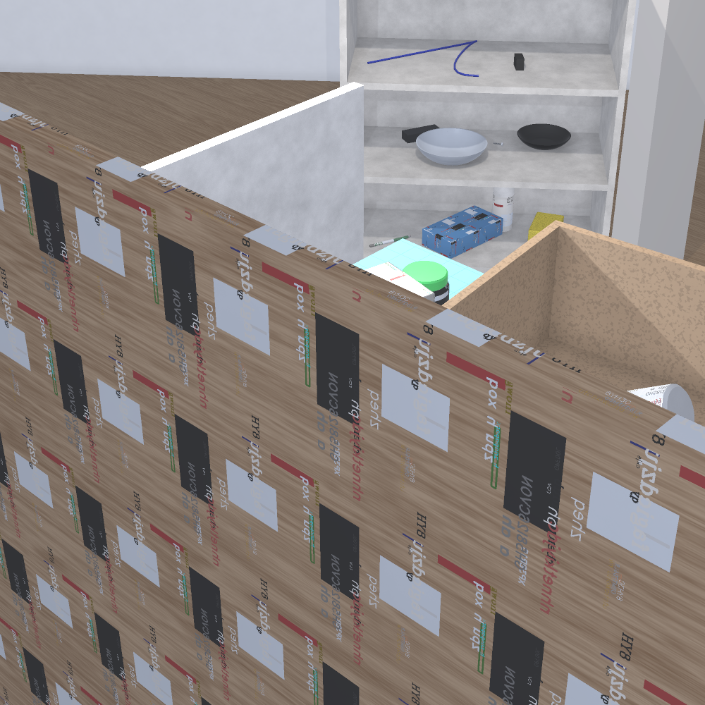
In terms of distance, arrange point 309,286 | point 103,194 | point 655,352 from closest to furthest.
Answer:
1. point 309,286
2. point 103,194
3. point 655,352

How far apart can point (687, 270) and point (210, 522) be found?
79.7 cm

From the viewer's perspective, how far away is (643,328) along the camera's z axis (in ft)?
5.476

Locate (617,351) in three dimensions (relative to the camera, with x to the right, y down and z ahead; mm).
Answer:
(344, -1, 1709)

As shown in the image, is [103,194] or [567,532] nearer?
[567,532]

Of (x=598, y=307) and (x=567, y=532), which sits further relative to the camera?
(x=598, y=307)

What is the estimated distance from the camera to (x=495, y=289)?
1588 millimetres

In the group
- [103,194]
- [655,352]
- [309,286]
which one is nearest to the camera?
[309,286]

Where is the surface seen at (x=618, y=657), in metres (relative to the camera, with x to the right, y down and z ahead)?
(0.153, 0.175, 0.758)

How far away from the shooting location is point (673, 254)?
374.1 cm

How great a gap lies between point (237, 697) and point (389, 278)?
600 millimetres

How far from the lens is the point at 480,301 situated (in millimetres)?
1565

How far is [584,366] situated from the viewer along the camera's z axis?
1709 millimetres

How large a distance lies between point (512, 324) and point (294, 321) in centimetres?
84.8

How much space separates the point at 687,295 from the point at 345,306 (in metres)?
0.905

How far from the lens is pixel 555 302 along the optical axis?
173.6cm

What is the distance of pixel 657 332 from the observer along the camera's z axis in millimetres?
1658

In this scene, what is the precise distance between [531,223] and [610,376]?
5.732ft

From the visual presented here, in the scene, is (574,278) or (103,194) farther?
(574,278)

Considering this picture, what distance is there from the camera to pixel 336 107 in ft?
6.318

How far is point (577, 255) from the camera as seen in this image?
1680mm

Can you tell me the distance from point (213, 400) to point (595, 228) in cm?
253.6

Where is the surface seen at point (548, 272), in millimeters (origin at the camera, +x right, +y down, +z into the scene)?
(253, -103, 1698)
